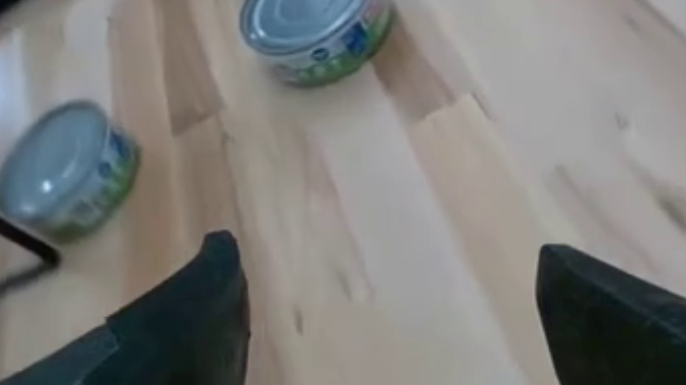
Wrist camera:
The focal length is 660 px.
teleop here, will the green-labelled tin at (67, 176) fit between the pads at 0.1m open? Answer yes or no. Yes
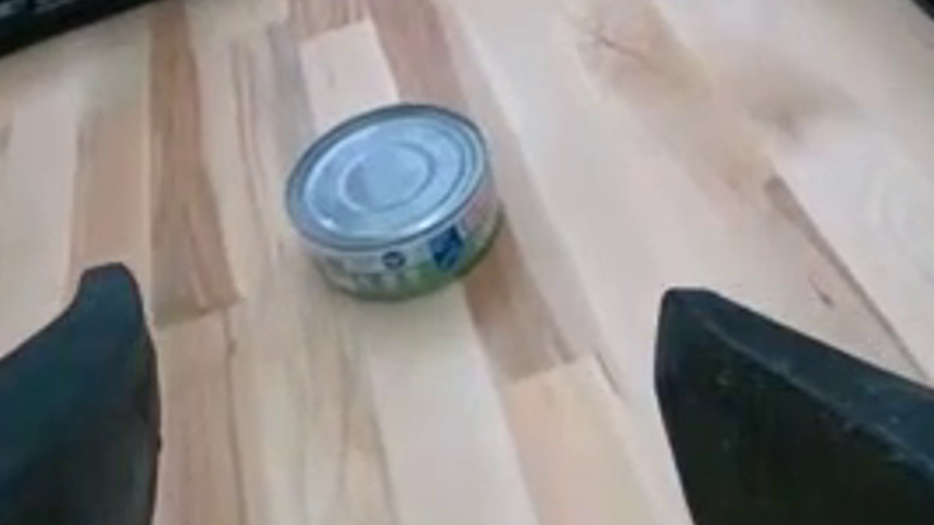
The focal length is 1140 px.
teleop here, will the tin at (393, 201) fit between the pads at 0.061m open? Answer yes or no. No
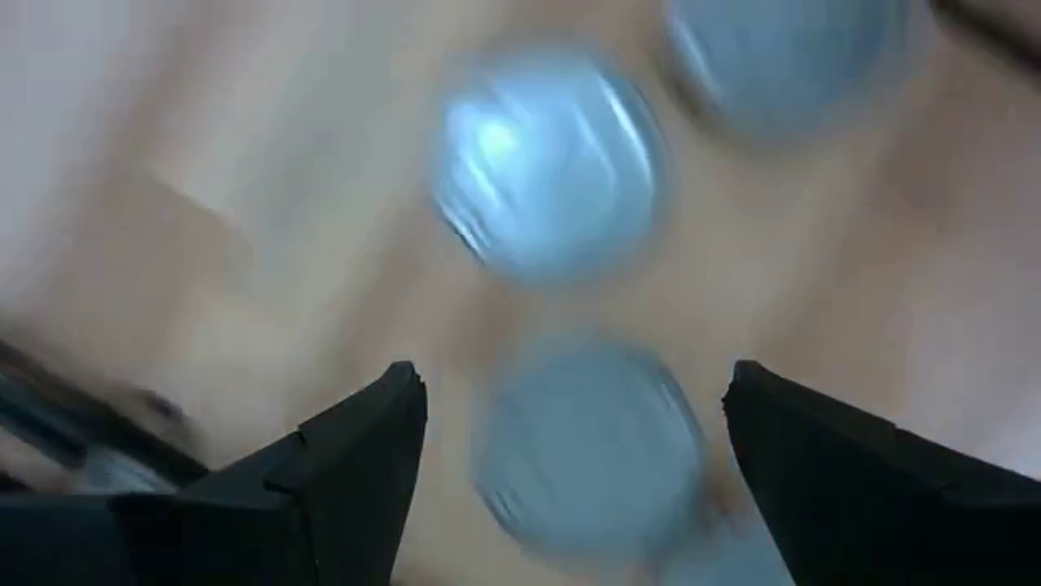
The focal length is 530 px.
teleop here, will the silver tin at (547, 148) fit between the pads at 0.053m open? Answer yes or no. No
